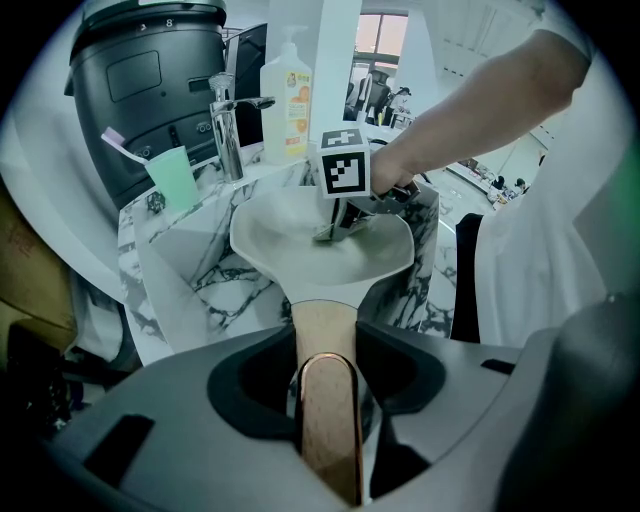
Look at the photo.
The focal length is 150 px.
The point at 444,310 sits 10.2 centimetres from the camera.
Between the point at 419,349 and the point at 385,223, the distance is 28.7 centimetres.
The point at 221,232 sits 26.6 centimetres from the camera.
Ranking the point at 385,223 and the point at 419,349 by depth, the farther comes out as the point at 385,223.
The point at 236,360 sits 4.6 centimetres from the camera.
